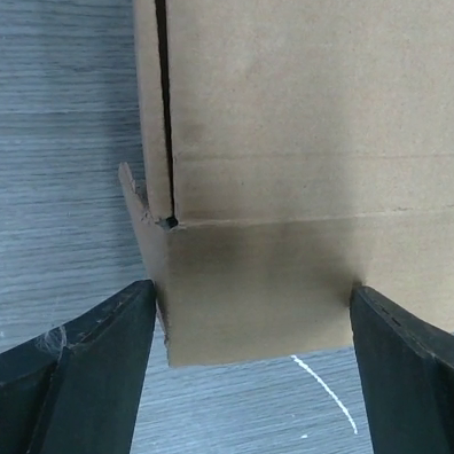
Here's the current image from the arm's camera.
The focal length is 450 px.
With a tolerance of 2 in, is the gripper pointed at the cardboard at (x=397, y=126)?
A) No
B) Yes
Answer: A)
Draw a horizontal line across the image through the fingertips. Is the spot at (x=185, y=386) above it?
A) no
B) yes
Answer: A)
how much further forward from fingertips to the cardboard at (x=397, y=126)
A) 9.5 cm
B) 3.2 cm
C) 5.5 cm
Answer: B)
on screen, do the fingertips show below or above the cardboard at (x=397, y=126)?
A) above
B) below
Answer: B)
